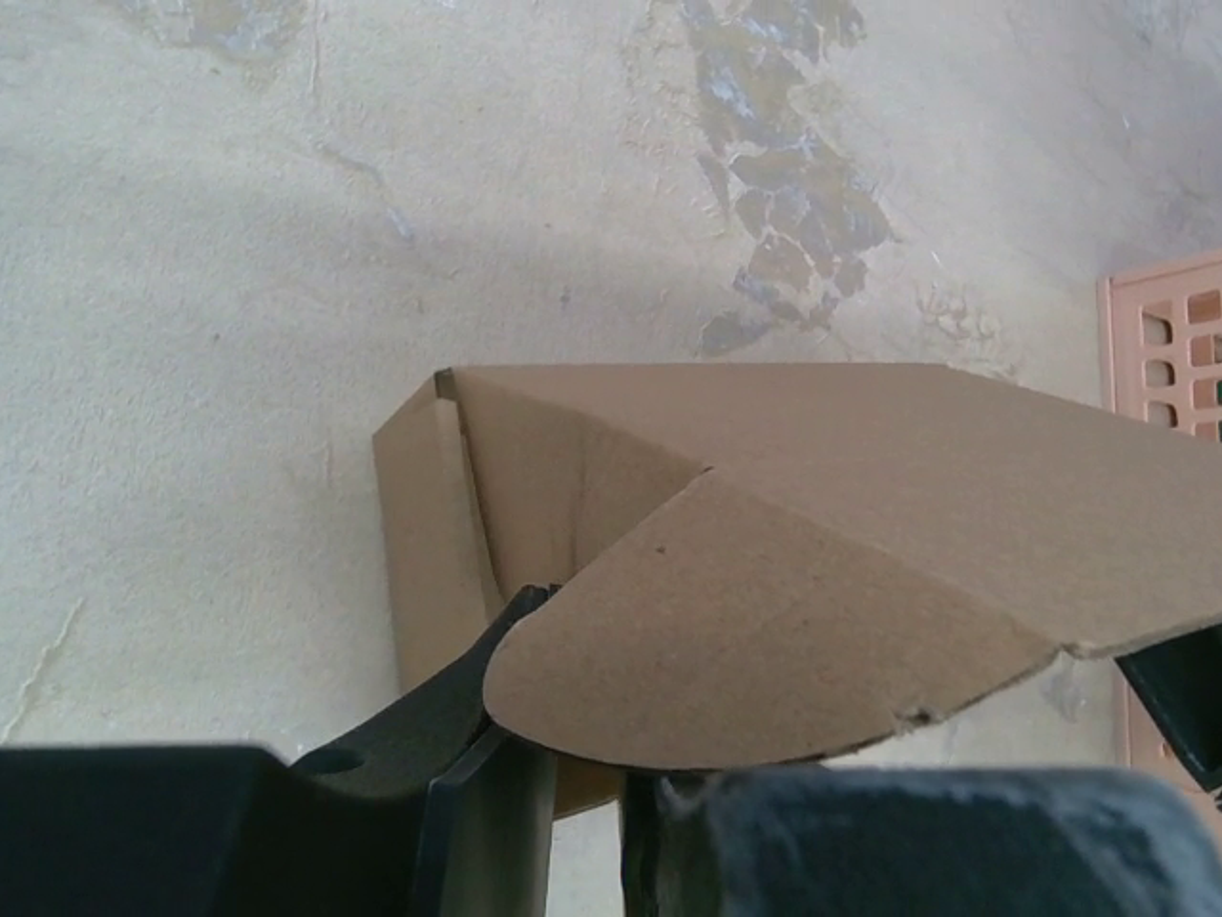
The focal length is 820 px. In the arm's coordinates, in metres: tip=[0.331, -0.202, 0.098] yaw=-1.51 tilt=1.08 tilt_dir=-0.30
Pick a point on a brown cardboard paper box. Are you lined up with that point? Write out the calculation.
Brown cardboard paper box: pixel (711, 507)
Spot straight below the gripper: (588, 605)
Error right in the image: about -0.009 m (as if seen from straight overhead; perspective puts the point's pixel right of the landing spot)
Error up in the image: about 0.014 m
Image right, in the arm's axes = (cos(yaw), sin(yaw)) = (cos(-1.51), sin(-1.51)) = (0.061, -0.998)
Image up, in the arm's axes = (-sin(yaw), cos(yaw)) = (0.998, 0.061)
Move = error right * image right + error up * image up = -0.009 * (0.061, -0.998) + 0.014 * (0.998, 0.061) = (0.013, 0.010) m
Goal = tip + move = (0.331, -0.202) + (0.013, 0.010) = (0.344, -0.192) m
Length of the move = sqrt(0.013^2 + 0.010^2) = 0.016 m
Lined up (within 0.02 m)? 0.016 < 0.02, so yes
